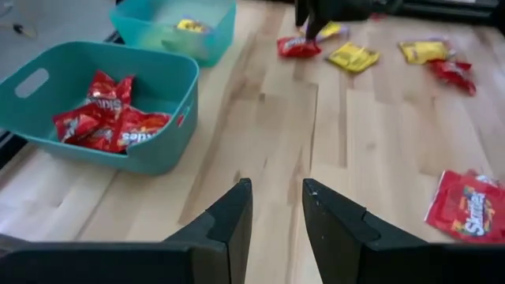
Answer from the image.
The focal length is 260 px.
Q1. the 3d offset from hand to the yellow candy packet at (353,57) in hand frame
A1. Right: 159 millimetres, then up: 46 millimetres, then forward: 371 millimetres.

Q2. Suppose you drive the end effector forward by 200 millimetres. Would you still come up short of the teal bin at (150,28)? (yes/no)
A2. Yes.

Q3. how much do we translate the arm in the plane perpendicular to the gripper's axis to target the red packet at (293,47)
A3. Right: 57 millimetres, then up: 62 millimetres.

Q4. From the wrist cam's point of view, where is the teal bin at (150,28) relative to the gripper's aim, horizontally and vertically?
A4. Left: 176 millimetres, then up: 90 millimetres.

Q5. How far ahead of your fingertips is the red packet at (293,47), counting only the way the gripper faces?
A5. About 383 millimetres.

